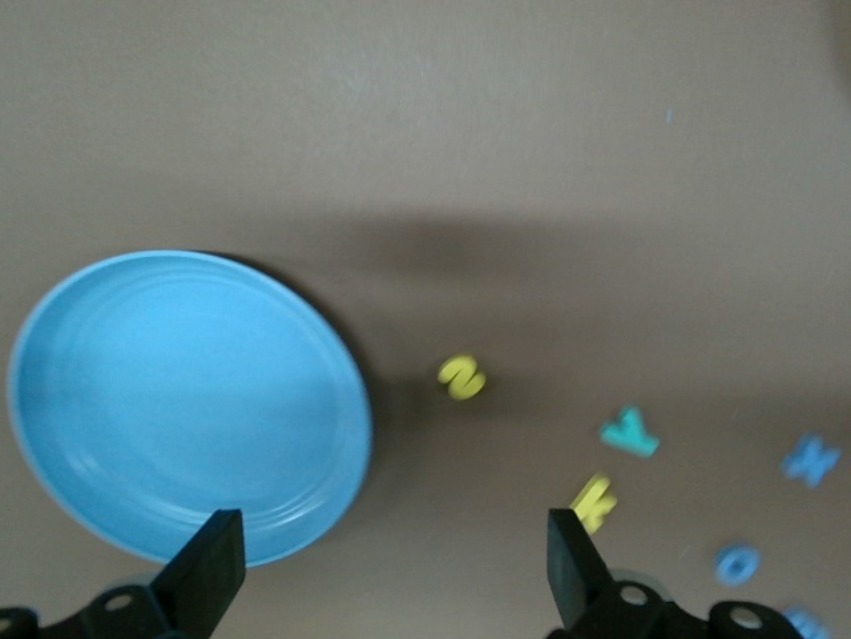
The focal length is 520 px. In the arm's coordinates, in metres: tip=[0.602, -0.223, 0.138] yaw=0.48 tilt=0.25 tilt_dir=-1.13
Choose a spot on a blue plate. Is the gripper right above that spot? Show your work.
Blue plate: at (181, 389)
Going straight down, the gripper lands at: (413, 350)
Offset right in the image ≈ -0.134 m
Offset up in the image ≈ -0.017 m
Image right, in the arm's axes = (cos(yaw), sin(yaw)) = (cos(0.48), sin(0.48)) = (0.887, 0.462)
Image up, in the arm's axes = (-sin(yaw), cos(yaw)) = (-0.462, 0.887)
Move = offset right × image right + offset up × image up = -0.134 × (0.887, 0.462) + (-0.017) × (-0.462, 0.887) = (-0.111, -0.077) m
Target = tip + move = (0.602, -0.223) + (-0.111, -0.077) = (0.491, -0.300) m
Distance to move = √((-0.111)² + (-0.077)²) = 0.135 m
Lined up (within 0.02 m)? 0.135 ≥ 0.02, so no
